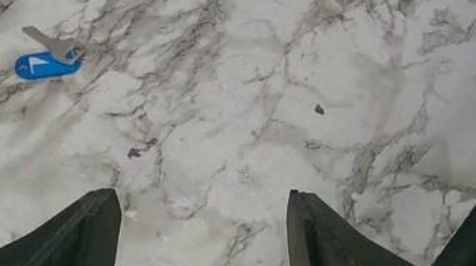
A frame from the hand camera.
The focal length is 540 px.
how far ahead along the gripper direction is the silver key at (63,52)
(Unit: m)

0.232 meters

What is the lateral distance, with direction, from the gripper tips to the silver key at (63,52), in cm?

left: 11.8 centimeters

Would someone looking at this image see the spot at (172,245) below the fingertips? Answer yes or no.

yes

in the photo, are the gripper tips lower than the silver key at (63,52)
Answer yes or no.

yes

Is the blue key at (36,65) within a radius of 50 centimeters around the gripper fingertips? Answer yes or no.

yes

